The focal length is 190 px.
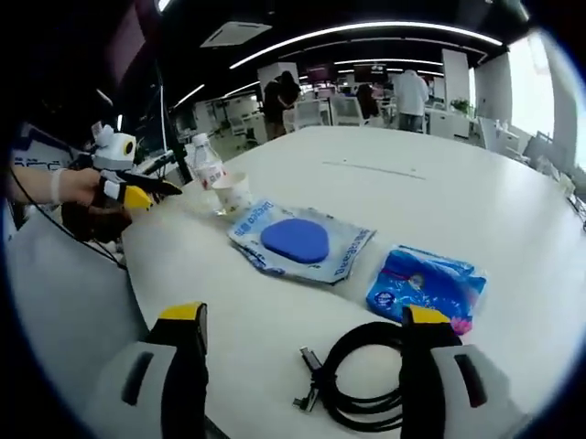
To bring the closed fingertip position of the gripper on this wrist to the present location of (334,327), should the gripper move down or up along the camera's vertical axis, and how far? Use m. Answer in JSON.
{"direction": "down", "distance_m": 0.051}

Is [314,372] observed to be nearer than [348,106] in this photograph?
Yes

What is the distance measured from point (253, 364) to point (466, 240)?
1.096 feet

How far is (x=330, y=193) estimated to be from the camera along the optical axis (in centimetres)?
38.8

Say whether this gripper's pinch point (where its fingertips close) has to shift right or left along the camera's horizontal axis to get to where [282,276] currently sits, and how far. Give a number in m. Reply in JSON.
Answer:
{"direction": "left", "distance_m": 0.036}

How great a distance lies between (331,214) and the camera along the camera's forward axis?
330 mm

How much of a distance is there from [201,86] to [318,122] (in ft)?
12.995

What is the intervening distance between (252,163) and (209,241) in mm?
418

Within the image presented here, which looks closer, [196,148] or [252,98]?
[196,148]

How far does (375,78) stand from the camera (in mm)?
2361

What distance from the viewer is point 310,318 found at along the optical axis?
0.187 m

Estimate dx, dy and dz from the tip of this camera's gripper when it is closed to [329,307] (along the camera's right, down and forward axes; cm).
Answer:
(1.9, 3.7, 6.7)

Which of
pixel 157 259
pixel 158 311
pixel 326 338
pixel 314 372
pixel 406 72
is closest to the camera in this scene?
pixel 314 372

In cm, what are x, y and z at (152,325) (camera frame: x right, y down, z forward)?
(-21.2, 14.6, 18.5)

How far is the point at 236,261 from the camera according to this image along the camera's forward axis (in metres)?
0.273

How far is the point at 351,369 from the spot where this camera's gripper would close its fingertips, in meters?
0.086

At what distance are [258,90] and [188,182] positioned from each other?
17.411 ft

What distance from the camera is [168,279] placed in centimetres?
25.7

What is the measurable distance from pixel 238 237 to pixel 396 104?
9.249 ft

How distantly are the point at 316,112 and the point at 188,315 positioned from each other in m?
3.001

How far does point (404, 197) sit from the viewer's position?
340mm

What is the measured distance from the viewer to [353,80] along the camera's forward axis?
2.621 m

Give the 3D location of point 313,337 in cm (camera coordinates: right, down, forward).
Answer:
(1.2, 11.5, 16.9)

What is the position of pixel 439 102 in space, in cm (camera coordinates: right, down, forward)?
(339.1, -296.1, 318.0)

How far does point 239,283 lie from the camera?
9.43 inches

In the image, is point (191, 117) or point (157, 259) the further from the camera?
point (191, 117)

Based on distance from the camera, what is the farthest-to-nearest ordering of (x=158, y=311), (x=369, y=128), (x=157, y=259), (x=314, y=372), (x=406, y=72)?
(x=406, y=72)
(x=369, y=128)
(x=157, y=259)
(x=158, y=311)
(x=314, y=372)
